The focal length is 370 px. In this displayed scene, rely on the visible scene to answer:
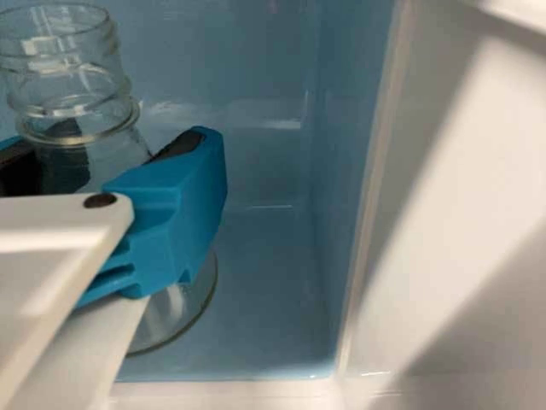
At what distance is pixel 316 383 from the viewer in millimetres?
164

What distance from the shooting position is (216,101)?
0.213 m

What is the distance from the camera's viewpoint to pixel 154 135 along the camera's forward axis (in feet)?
0.738

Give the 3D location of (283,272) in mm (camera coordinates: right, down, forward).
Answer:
(8, 38, 209)

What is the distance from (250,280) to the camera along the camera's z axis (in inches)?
8.11

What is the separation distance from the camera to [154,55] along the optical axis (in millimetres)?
199

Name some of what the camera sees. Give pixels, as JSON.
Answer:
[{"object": "flask", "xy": [69, 76]}]

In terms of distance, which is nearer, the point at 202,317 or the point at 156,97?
the point at 202,317

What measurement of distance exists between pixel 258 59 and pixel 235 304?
130 millimetres

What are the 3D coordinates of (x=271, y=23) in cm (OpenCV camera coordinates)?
(0.1, -9.3, 19.0)

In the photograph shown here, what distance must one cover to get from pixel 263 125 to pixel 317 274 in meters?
0.092

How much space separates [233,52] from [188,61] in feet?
0.080

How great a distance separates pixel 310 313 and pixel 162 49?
0.157 metres

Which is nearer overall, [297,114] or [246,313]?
[246,313]

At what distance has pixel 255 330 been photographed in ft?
0.596

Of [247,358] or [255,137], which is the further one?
[255,137]

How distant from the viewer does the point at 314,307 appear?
192mm

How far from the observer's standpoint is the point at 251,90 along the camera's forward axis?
0.685ft
